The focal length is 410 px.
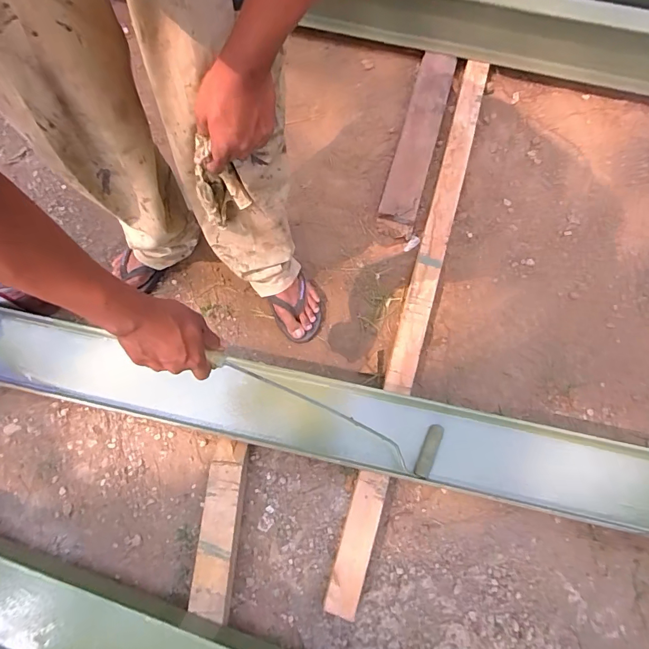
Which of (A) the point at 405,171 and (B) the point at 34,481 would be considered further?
(A) the point at 405,171

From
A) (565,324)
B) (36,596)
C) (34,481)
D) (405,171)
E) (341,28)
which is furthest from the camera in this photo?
(341,28)

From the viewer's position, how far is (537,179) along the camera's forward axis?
1079 millimetres

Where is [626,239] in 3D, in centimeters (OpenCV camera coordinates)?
(75.0, -21.0, 102.1)

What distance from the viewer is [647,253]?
39.51 inches

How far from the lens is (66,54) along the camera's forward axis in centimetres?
47.1

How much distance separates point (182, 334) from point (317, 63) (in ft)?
3.289

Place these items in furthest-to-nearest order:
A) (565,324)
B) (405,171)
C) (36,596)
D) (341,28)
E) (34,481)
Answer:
1. (341,28)
2. (405,171)
3. (565,324)
4. (34,481)
5. (36,596)

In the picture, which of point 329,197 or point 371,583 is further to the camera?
point 329,197

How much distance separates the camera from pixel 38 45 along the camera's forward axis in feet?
1.492

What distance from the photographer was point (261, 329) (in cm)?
95.3

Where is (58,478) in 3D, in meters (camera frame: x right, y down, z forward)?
(-0.552, 0.319, 0.854)

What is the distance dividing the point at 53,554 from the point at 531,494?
0.917 metres

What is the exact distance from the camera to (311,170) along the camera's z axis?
3.591 feet

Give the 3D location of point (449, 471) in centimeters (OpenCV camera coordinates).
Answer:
(22.9, 26.9, 75.3)

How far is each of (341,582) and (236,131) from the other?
772mm

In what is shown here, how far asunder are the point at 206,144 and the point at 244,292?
485 millimetres

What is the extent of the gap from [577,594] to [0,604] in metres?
1.071

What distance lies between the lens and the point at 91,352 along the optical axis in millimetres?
864

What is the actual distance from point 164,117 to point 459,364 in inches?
29.09

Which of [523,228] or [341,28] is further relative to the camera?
[341,28]

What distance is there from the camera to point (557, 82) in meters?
1.192

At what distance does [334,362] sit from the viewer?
0.922 metres
